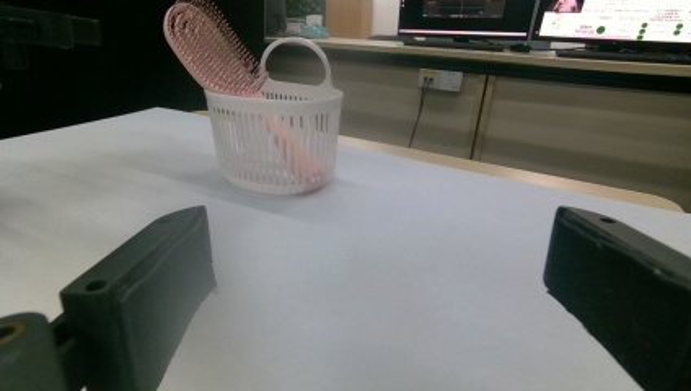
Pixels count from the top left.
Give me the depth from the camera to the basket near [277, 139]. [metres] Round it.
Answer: 0.3 m.
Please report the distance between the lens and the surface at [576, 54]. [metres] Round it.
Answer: 1.3 m.
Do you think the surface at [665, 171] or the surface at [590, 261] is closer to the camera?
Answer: The surface at [590, 261].
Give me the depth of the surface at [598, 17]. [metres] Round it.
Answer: 1.4 m.
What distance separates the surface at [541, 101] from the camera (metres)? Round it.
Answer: 1.3 m.
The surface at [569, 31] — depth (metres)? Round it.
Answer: 1.4 m.
